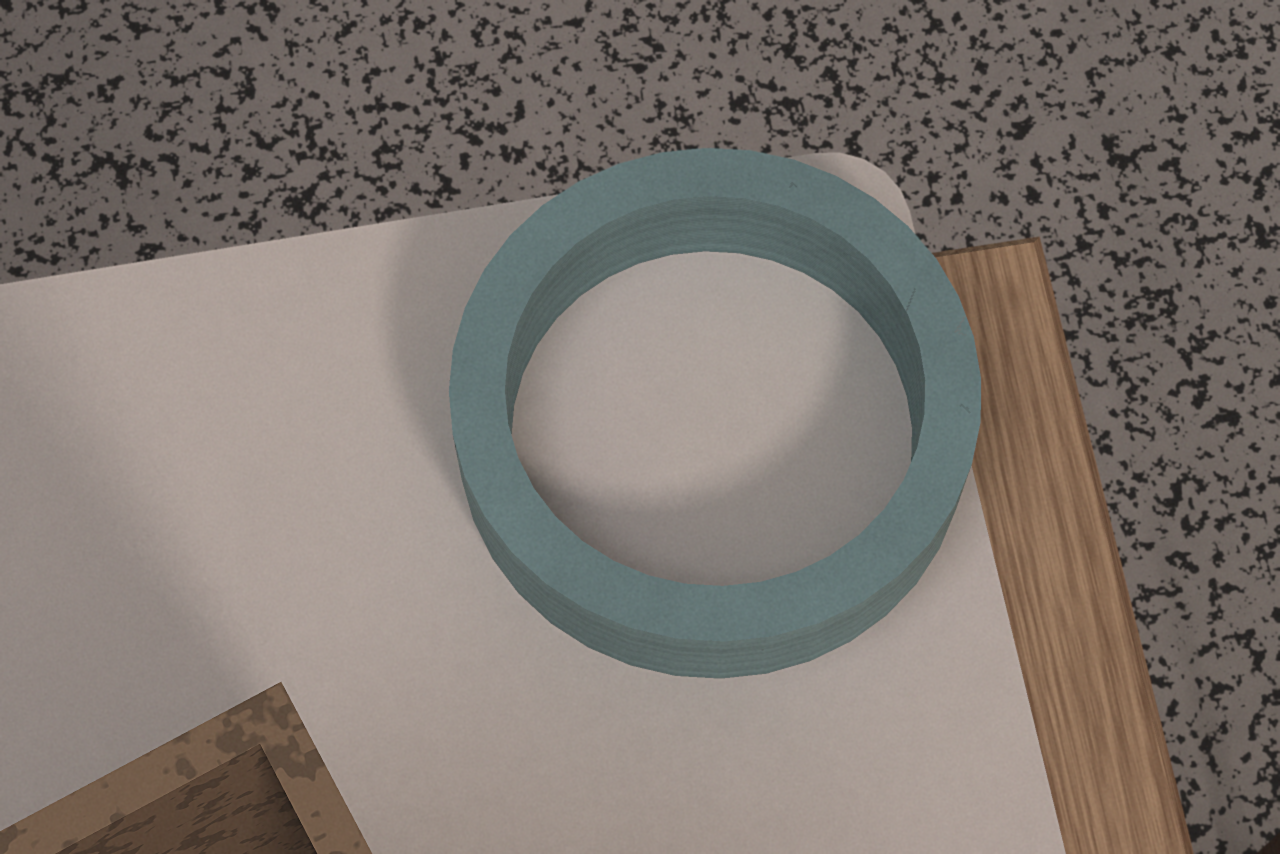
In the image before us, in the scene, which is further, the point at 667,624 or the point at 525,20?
the point at 525,20

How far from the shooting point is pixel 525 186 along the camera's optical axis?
1511 mm

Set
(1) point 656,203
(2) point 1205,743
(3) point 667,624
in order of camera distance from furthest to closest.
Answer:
(2) point 1205,743, (1) point 656,203, (3) point 667,624

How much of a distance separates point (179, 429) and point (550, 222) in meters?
0.08

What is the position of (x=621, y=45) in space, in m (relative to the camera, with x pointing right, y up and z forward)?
(-0.011, 0.237, 1.546)

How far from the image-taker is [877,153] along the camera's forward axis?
151.9 cm

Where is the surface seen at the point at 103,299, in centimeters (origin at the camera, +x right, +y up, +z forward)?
(-10.4, 2.5, 48.3)

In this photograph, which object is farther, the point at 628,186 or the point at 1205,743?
the point at 1205,743

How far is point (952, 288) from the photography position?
457 mm

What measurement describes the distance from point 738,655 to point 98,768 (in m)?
0.12

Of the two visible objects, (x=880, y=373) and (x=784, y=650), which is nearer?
(x=784, y=650)

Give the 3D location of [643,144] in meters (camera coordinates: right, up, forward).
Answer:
(0.002, 0.172, 1.521)

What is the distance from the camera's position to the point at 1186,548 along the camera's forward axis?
1426 mm

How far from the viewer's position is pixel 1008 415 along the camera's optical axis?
474 millimetres

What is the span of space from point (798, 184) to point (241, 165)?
109.2 cm

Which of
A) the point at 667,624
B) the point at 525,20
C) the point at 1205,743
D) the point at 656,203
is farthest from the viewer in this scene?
the point at 525,20

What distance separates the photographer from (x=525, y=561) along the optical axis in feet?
1.44

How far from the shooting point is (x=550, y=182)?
1.51 meters

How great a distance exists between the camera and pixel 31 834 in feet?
0.90

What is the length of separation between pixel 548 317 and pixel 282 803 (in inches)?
7.39

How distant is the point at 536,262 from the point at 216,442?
0.07 metres

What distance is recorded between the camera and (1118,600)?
46.1 cm

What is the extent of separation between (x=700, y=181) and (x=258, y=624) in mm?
116
